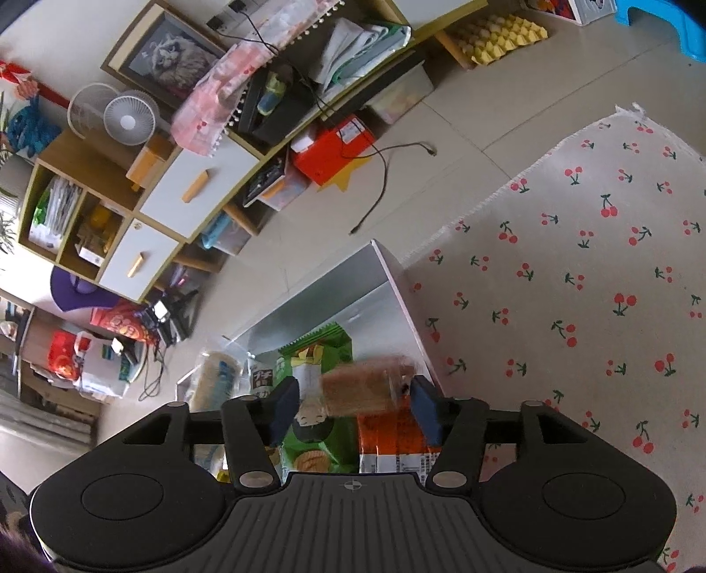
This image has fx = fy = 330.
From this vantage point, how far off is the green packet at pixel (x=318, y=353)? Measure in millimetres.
206 mm

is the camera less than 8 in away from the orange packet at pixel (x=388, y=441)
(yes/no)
Yes

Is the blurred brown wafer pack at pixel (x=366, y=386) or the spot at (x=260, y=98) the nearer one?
The blurred brown wafer pack at pixel (x=366, y=386)

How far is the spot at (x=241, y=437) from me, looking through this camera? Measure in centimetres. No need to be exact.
7 cm

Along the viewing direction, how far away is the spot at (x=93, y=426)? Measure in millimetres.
1732 mm

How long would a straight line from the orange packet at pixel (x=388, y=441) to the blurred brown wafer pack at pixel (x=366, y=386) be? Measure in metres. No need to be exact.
0.05 m

